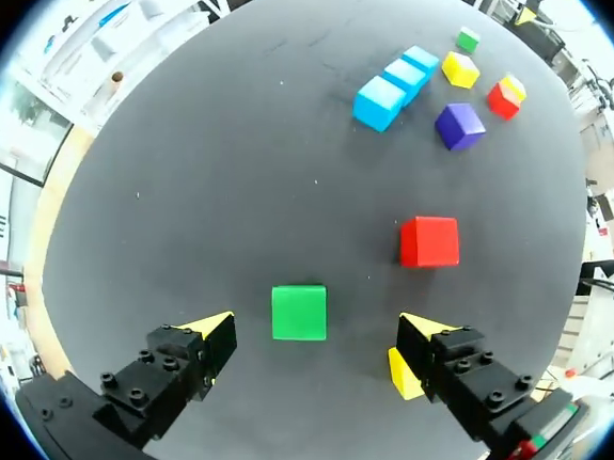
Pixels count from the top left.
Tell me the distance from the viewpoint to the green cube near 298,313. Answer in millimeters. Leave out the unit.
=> 118
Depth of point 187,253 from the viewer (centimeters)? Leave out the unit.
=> 15.9
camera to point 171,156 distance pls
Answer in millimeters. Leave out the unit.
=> 178
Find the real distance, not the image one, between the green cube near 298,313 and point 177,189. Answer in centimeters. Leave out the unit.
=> 14.4
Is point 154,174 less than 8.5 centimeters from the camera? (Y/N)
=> N
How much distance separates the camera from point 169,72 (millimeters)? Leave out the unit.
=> 209
